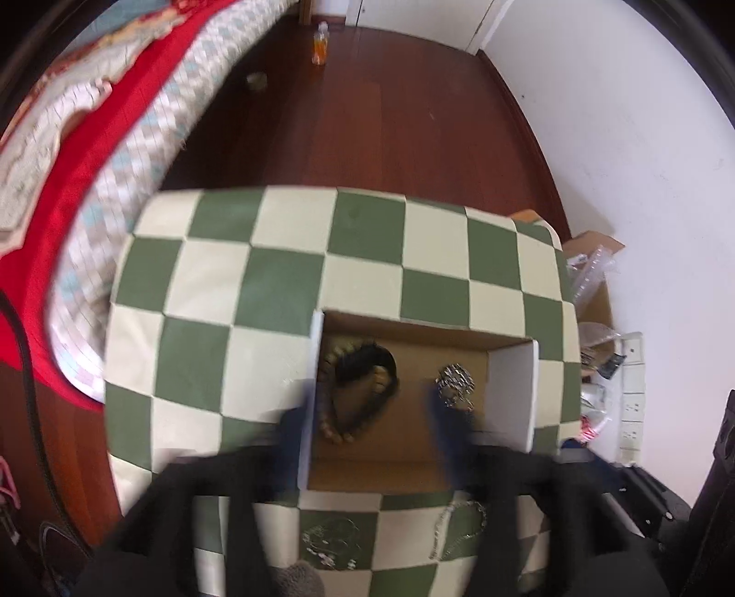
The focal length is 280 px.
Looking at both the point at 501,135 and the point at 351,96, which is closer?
the point at 351,96

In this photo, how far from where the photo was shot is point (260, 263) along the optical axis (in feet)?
0.783

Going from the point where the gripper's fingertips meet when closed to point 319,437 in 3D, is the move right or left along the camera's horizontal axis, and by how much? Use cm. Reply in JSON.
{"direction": "left", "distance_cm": 4.2}

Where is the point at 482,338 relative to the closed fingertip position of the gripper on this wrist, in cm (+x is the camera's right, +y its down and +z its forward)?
(8.8, -1.4, 7.8)

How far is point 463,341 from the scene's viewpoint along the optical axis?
0.740 ft

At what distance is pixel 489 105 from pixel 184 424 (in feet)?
5.380

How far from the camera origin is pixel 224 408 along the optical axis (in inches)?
8.10

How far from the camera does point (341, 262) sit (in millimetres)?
254

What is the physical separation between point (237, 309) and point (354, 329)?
0.105m

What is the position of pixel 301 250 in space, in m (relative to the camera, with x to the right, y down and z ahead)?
(-0.063, -0.056, 0.249)

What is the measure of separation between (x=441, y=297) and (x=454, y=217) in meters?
0.097

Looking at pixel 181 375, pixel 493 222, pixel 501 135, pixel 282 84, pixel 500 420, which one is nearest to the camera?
pixel 181 375

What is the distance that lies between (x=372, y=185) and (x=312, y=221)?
0.601 metres

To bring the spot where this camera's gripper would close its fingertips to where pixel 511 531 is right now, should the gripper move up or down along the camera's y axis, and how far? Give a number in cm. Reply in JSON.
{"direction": "down", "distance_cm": 1.9}

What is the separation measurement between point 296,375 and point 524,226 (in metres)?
0.322

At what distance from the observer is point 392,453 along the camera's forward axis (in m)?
0.225

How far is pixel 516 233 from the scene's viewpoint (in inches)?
12.09

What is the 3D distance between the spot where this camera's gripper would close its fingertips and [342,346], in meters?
0.106

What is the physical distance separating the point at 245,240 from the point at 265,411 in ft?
0.507

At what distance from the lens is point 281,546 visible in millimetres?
183

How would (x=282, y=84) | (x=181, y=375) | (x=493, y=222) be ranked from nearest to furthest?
(x=181, y=375), (x=493, y=222), (x=282, y=84)

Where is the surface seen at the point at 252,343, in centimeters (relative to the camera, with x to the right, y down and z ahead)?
(-9.9, 2.7, 22.3)

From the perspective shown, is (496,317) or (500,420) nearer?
(500,420)

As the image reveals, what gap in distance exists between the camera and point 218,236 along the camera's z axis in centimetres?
23.6

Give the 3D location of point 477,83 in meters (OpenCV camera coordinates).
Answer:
(0.606, -1.285, 1.107)

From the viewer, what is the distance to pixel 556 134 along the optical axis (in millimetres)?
815

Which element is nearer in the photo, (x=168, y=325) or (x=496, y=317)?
(x=168, y=325)
